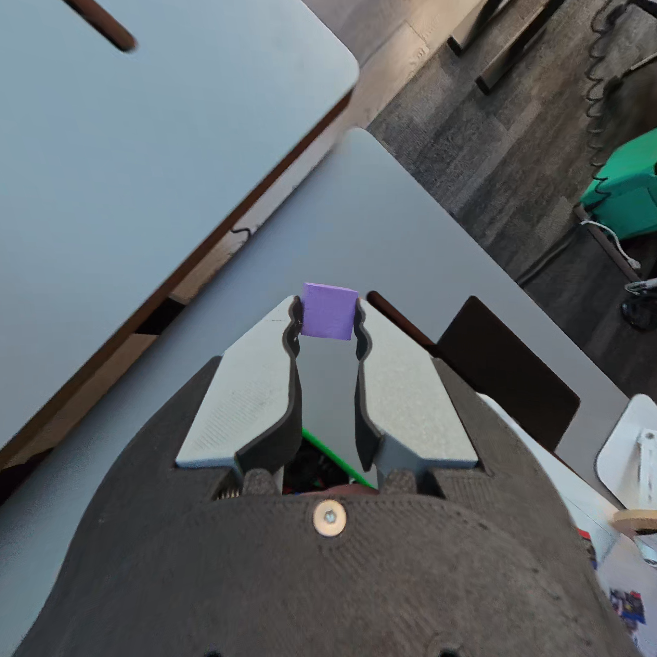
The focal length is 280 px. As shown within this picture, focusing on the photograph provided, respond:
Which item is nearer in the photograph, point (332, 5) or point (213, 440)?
point (213, 440)

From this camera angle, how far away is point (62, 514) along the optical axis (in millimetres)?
271

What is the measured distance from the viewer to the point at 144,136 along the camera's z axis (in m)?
0.247

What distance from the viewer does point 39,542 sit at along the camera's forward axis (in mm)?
266

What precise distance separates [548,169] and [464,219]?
552mm

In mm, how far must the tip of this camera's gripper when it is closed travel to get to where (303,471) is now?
242

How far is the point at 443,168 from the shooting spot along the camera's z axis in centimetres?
119.6

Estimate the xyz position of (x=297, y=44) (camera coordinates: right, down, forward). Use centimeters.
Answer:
(-3.2, -29.2, 28.4)

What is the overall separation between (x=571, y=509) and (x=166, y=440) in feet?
1.748

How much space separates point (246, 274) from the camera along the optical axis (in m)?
0.319

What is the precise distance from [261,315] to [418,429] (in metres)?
0.275

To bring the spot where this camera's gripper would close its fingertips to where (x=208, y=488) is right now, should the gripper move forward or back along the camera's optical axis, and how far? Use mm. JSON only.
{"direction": "back", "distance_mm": 95}

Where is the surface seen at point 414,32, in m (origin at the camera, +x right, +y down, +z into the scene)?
(0.365, -1.254, 1.168)

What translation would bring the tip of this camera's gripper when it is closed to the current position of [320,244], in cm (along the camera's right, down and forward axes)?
(-0.9, -9.0, 18.9)

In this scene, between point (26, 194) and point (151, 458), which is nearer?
point (151, 458)

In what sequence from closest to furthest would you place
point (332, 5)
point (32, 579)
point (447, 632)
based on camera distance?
point (447, 632) < point (32, 579) < point (332, 5)

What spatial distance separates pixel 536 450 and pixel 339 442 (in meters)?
0.287

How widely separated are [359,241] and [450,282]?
0.466ft

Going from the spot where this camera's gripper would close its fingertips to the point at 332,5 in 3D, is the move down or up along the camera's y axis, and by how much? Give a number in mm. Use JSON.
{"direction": "up", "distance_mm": 1260}

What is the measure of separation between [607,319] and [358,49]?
1.712 metres

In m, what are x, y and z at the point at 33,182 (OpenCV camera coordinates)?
(-0.242, -0.120, 0.226)

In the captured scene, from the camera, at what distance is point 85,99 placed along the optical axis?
0.778ft

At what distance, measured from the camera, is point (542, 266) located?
131.0cm

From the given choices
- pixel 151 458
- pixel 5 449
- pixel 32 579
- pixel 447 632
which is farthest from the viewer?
pixel 32 579

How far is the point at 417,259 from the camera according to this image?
14.69 inches

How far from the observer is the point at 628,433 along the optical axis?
1.475 feet

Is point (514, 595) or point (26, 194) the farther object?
point (26, 194)
